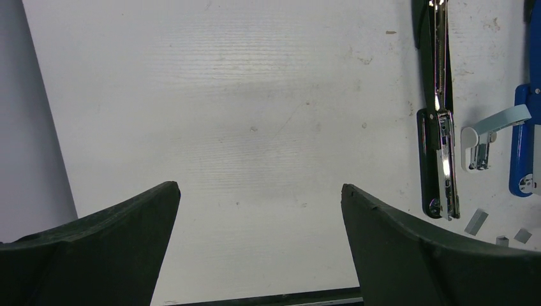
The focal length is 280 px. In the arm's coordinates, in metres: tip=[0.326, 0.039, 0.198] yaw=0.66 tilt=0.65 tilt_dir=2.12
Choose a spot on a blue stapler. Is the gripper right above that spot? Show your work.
Blue stapler: at (524, 174)
Spot straight below the gripper: (252, 132)
Offset right in the image ≈ 0.361 m
Offset up in the image ≈ -0.057 m
Image right, in the arm's axes = (cos(yaw), sin(yaw)) = (cos(0.66), sin(0.66)) = (0.790, 0.613)
Image up, in the arm's axes = (-sin(yaw), cos(yaw)) = (-0.613, 0.790)
Move = offset right × image right + offset up × image up = 0.361 × (0.790, 0.613) + (-0.057) × (-0.613, 0.790) = (0.320, 0.176) m
Target = tip + move = (0.326, 0.039) + (0.320, 0.176) = (0.646, 0.215) m
Distance to move = √(0.320² + 0.176²) = 0.365 m
Lined up (within 0.02 m)? 0.365 ≥ 0.02, so no
